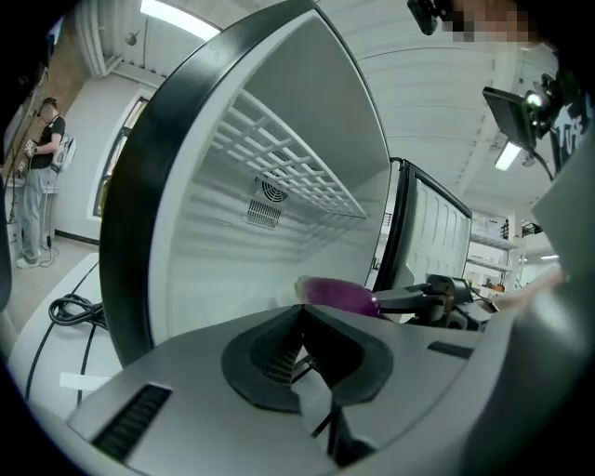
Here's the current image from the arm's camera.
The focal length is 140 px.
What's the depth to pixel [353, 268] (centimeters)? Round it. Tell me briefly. The depth is 35 centimetres.
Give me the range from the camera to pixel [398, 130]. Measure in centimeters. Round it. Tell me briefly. The camera is 158 centimetres from pixel [398, 130].
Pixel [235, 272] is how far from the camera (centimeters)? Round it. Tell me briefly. Around 29 centimetres.
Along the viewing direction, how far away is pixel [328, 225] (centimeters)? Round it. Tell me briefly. Looks like 41 centimetres.
